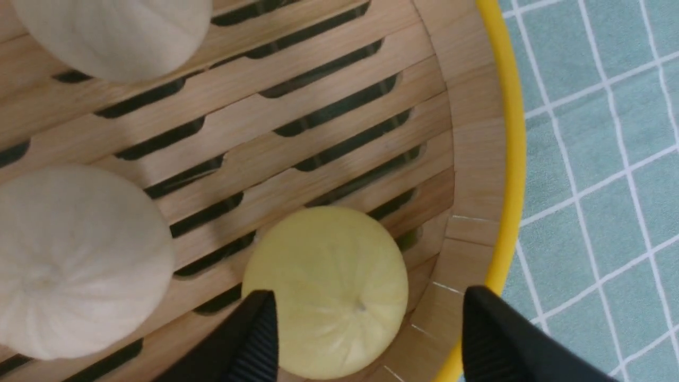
Prompt: How far into the scene is the surface at <111, 181>, counting from the camera, in millimeters? Reply in plain English.
Response: That's 139 mm.

Prompt: How far into the scene is the surface at <162, 141>, counting from the camera, in millimeters? Reply in plain English.
Response: That's 166 mm.

Prompt: How far into the scene is the surface at <311, 68>, counting from the camera, in millimeters? Reply in plain English.
Response: That's 184 mm.

Prompt: How far into the scene is the surface at <142, 361>, counting from the camera, in millimeters? Reply in plain English.
Response: That's 162 mm.

Prompt: How far into the scene is the surface at <406, 100>, counting from the camera, in millimeters? Reply in plain English.
Response: That's 194 mm.

Prompt: How far into the scene is the surface at <510, 90>, counting from the camera, in millimeters? Reply in plain English.
Response: That's 172 mm.

Prompt: Is the surface at <106, 245> in excess of 70 mm from the lens? (yes/no)
Response: yes

